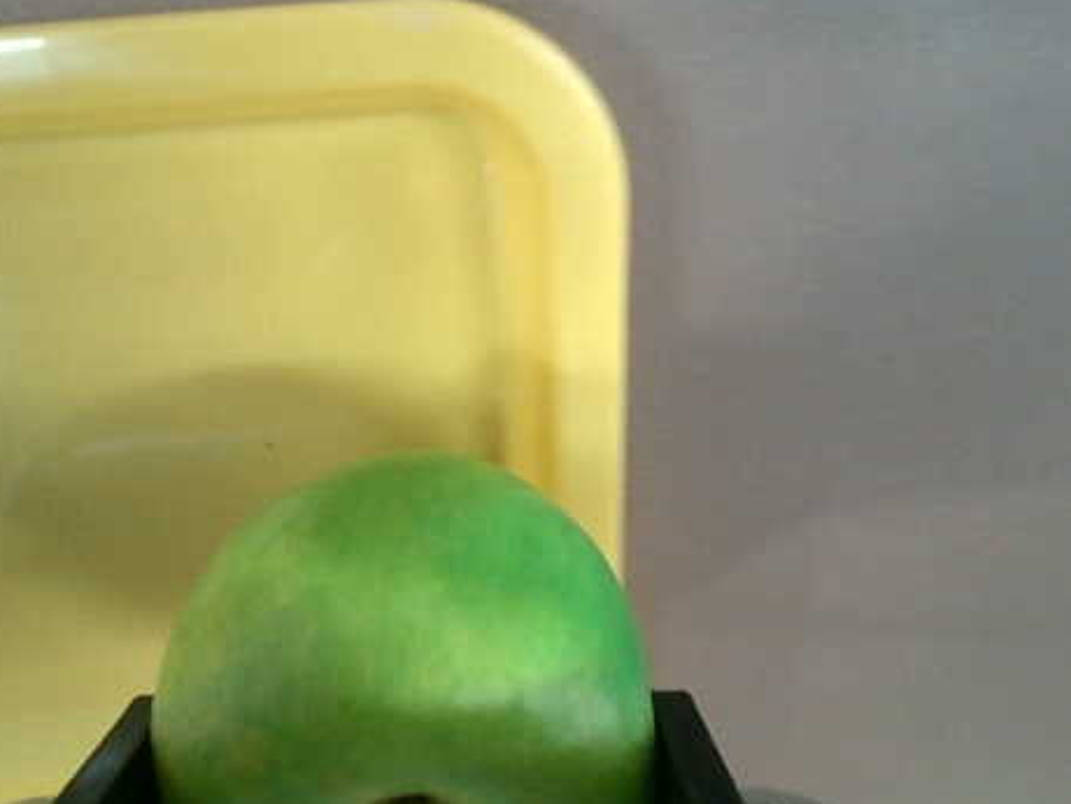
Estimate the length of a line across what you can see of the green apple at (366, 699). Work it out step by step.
True size ≈ 7.4 cm
Opposite edges: (154, 699), (650, 699)
Apparent size = 650 - 154 = 496 px
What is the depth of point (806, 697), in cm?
26.6
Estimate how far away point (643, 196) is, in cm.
19.4
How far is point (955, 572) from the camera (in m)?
0.24
